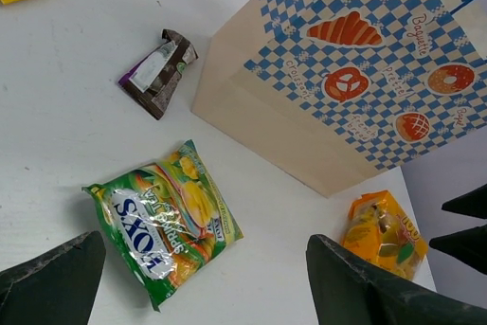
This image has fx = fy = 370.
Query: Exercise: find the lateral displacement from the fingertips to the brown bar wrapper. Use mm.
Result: Probably 68 mm left.
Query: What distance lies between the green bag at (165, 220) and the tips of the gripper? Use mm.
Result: It's 234 mm.
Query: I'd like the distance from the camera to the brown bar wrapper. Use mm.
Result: The brown bar wrapper sits about 440 mm away.
